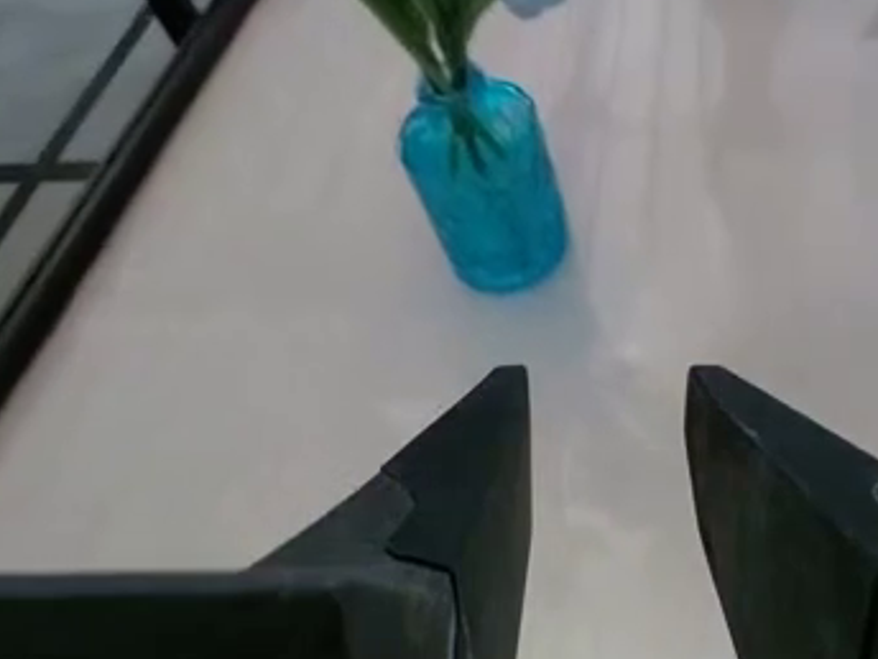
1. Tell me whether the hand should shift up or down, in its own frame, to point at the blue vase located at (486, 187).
down
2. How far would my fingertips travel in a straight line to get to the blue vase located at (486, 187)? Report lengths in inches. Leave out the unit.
10.3
